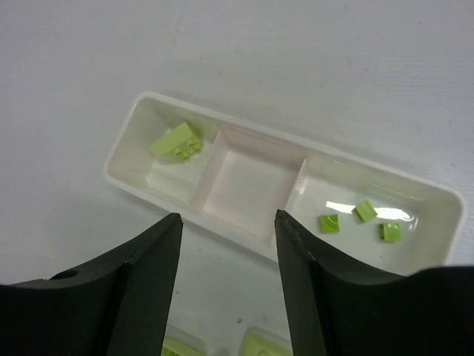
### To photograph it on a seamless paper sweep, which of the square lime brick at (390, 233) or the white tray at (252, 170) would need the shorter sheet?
The square lime brick

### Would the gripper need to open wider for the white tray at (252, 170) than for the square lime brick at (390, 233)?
Yes

